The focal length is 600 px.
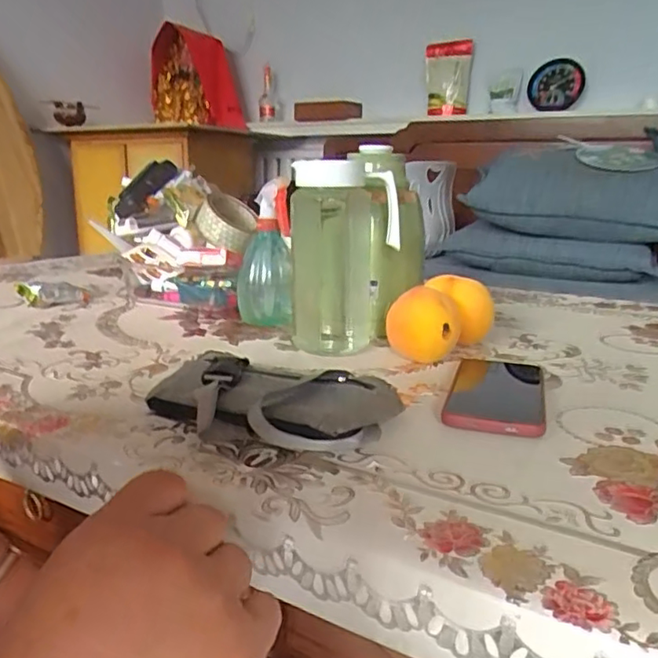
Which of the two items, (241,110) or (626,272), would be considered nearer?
(626,272)

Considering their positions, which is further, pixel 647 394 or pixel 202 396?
pixel 647 394

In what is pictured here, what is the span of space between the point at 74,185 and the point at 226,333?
1.825 meters

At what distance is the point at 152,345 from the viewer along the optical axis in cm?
68.1

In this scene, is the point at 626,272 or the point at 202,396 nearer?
the point at 202,396

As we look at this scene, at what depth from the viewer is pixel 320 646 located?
41.0 centimetres

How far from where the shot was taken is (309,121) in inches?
92.63

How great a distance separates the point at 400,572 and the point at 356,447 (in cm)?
12.7

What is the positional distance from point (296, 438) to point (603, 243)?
1.326 meters

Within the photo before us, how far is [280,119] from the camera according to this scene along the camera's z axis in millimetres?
2415

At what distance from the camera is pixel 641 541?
33.4cm

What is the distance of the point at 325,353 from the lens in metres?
0.656

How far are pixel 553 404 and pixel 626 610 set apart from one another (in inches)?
9.85

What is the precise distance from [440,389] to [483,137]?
171.7 centimetres

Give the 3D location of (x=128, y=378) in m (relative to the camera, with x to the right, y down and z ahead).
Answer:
(-0.191, 0.047, 0.570)

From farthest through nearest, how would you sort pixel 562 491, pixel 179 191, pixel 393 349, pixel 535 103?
pixel 535 103 → pixel 179 191 → pixel 393 349 → pixel 562 491

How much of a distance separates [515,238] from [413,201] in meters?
0.937

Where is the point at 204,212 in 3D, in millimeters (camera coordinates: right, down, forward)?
(-167, -157, 806)

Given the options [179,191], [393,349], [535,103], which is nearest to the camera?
[393,349]

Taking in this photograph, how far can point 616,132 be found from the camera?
1.826 metres

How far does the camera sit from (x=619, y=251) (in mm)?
1528

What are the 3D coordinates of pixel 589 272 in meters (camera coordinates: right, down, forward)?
(0.662, -0.145, 1.524)

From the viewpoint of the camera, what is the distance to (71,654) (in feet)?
0.564
